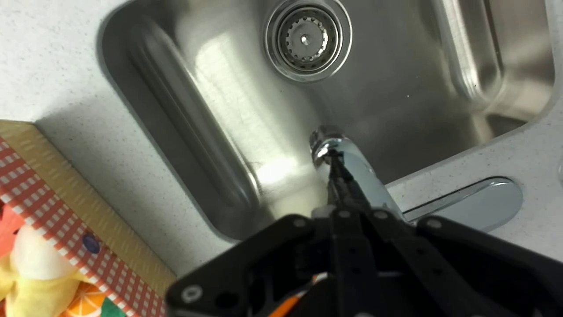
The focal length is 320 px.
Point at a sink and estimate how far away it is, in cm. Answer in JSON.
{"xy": [396, 88], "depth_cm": 45.7}
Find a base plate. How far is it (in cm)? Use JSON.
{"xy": [479, 203], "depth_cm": 34.0}
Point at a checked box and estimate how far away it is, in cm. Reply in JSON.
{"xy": [88, 207], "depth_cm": 29.8}
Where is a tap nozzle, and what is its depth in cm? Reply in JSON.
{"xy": [363, 173], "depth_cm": 19.5}
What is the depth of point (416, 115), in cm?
46.3
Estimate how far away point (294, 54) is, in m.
0.450
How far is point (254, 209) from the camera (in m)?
0.475
